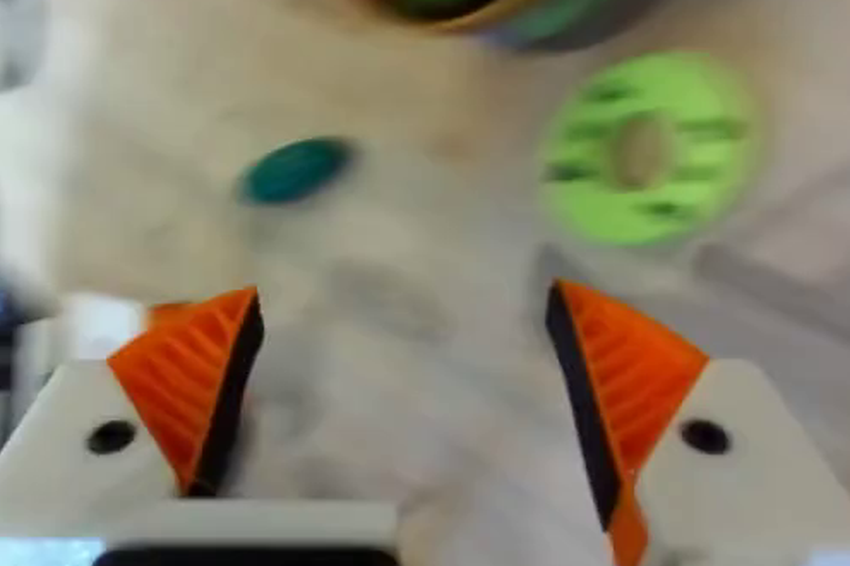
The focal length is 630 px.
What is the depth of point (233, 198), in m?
0.496
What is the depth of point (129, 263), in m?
0.583
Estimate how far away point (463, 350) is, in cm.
38.6
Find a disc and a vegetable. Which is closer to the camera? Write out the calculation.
Disc: pixel (646, 138), depth ≈ 30.1 cm
Vegetable: pixel (295, 168), depth ≈ 41.5 cm
Compare the depths: 30.1 < 41.5
Answer: disc
